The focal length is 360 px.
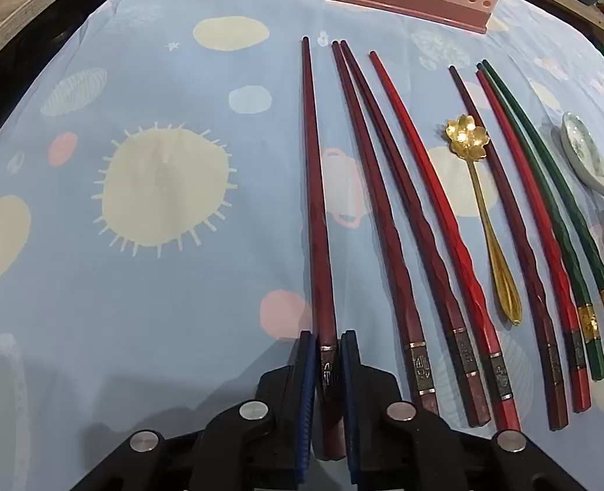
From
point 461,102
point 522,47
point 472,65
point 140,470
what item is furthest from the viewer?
point 522,47

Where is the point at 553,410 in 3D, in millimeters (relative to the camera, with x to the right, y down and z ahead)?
(106, 71, 114)

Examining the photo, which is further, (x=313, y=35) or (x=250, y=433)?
(x=313, y=35)

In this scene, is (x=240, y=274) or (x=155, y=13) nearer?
(x=240, y=274)

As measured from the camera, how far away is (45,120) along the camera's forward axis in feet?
0.52

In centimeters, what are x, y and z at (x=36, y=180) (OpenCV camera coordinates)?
(-13.3, -3.2, 14.1)

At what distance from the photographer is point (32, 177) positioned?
0.14 meters

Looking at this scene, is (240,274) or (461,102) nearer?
(240,274)

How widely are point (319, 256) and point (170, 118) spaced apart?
0.343 ft

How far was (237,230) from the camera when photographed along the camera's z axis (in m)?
0.14

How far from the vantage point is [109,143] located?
0.15 m

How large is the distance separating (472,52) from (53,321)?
1.077 feet

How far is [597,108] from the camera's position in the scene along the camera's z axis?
0.25 meters

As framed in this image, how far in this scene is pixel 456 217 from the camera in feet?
0.52

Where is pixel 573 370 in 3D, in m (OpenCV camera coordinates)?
(0.124, 0.058, 0.122)

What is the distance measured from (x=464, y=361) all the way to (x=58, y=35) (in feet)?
1.25

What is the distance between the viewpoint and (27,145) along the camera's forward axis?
151 millimetres

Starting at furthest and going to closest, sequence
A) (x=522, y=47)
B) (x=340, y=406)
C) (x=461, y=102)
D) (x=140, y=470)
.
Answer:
(x=522, y=47) > (x=461, y=102) > (x=340, y=406) > (x=140, y=470)

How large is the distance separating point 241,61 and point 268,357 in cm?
17.0

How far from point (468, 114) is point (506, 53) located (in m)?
0.14

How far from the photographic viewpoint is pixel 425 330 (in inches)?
5.07

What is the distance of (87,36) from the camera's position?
0.20 meters

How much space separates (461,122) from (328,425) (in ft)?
0.55
